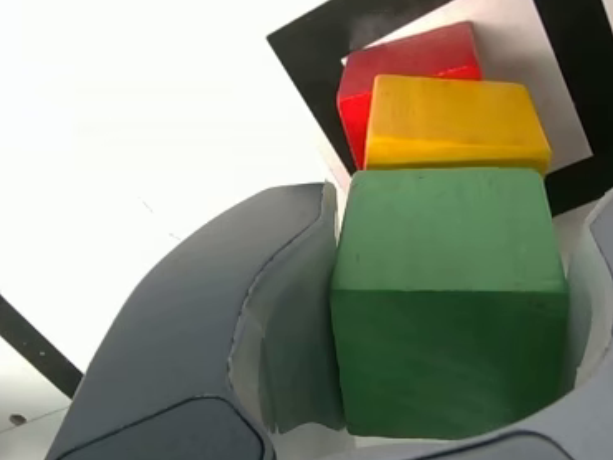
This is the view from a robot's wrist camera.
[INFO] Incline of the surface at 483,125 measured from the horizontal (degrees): 88
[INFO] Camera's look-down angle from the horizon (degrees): 56
